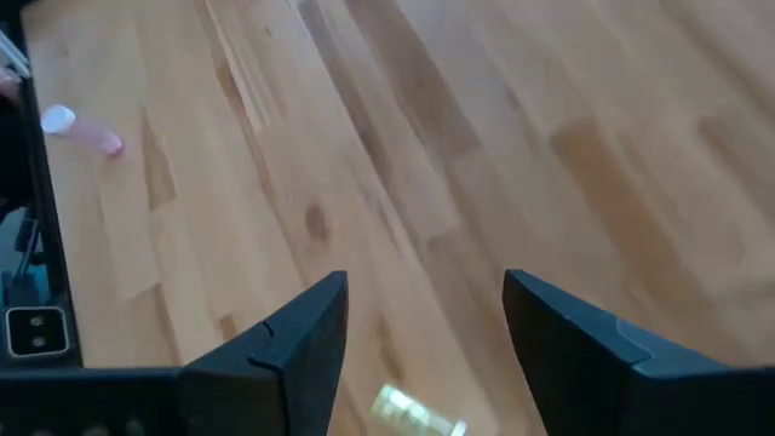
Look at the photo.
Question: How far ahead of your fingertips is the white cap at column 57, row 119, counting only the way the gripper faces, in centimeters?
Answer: Approx. 25.6 centimeters

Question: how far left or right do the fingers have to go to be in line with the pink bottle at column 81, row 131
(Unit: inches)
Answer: 11.9 inches left

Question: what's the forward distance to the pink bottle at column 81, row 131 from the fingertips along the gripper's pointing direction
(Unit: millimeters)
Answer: Approx. 268 millimeters

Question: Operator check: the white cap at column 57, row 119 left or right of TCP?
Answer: Left

